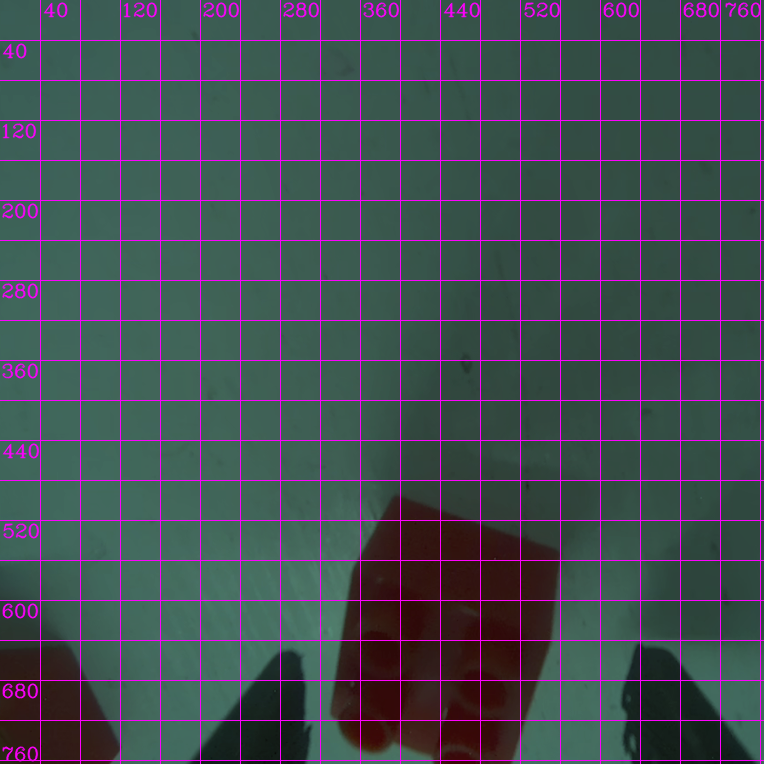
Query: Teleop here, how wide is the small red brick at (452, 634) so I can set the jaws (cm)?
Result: 3.0 centimeters
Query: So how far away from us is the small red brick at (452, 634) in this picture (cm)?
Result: 8.8 centimeters
